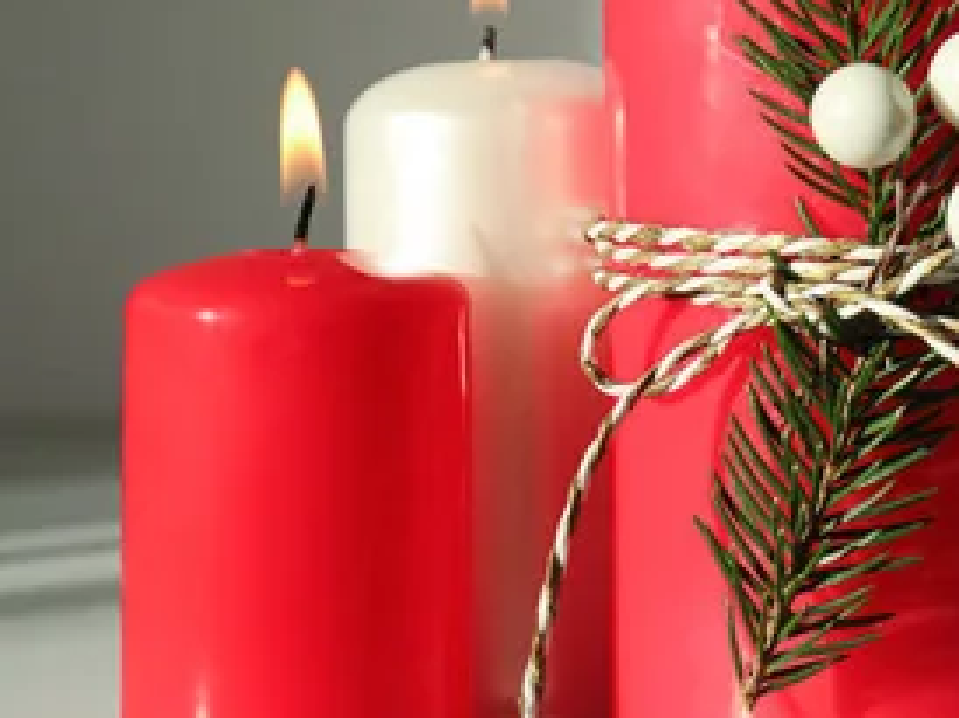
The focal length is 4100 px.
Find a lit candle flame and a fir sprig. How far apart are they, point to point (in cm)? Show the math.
Lit candle flame: at (302, 138), depth ~ 58.3 cm
Fir sprig: at (883, 12), depth ~ 54.5 cm
Offset in the image plane ~ 8.3 cm
Depth offset = 58.3 - 54.5 = 3.8 cm
Straight-line distance = sqrt(offset in the image plane**2 + depth offset**2) = sqrt(8.3**2 + 3.8**2) = 9.1 cm
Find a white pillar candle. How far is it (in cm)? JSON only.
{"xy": [530, 316], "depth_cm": 59.4}
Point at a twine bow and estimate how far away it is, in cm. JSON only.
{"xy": [817, 306], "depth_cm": 53.9}
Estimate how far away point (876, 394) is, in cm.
54.5
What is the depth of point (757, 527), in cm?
54.8
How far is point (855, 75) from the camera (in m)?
0.531
